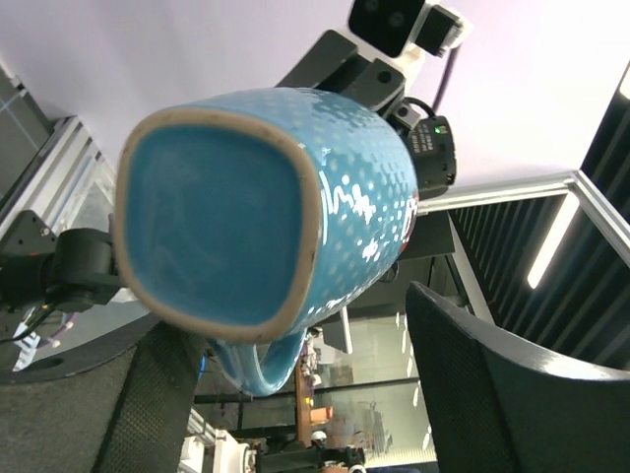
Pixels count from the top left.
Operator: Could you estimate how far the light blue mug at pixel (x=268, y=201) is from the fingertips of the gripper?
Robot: Estimated at 7.5 centimeters.
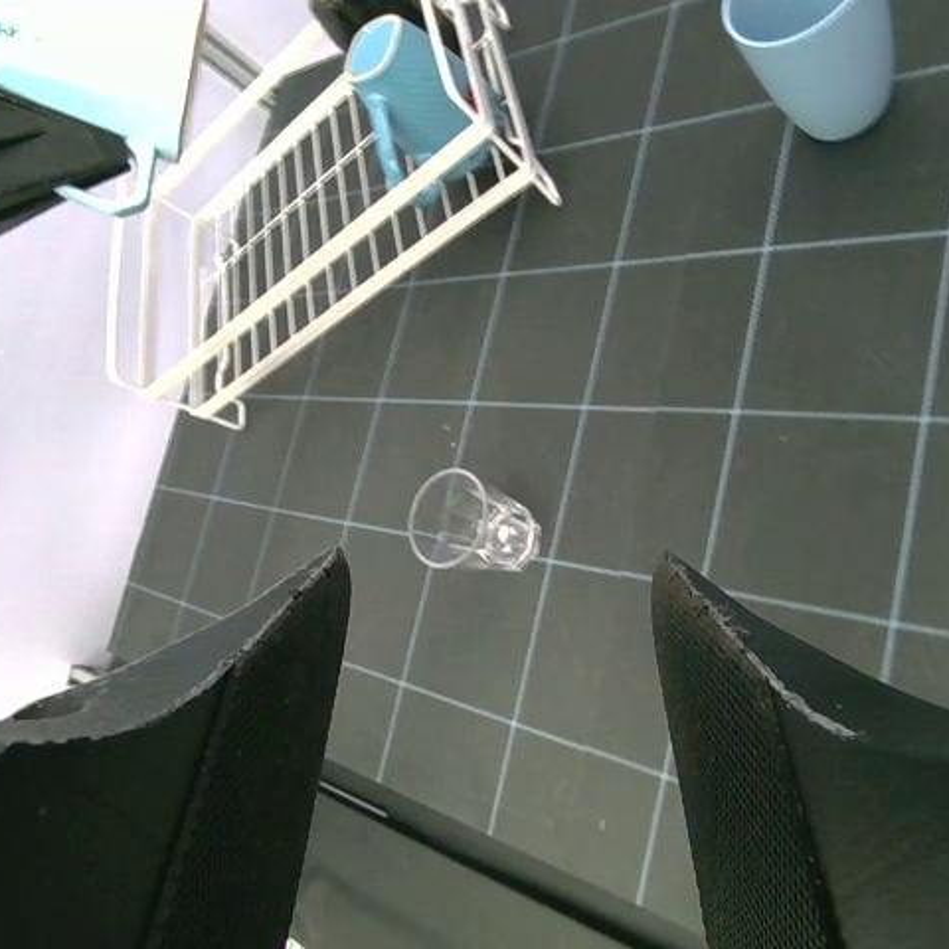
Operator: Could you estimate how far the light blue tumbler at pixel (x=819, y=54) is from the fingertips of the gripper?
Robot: Estimated at 38.0 centimeters.
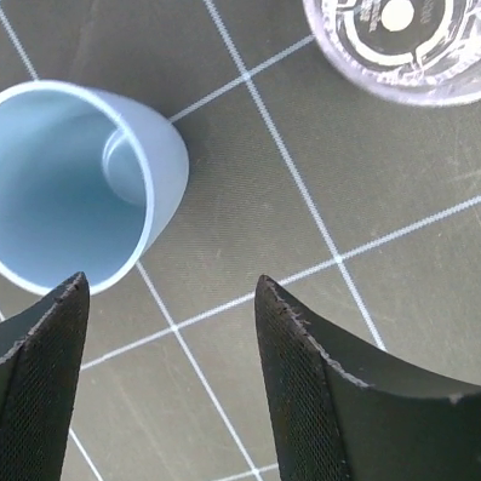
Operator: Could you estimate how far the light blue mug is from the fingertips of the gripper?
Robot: Estimated at 11.7 centimeters.
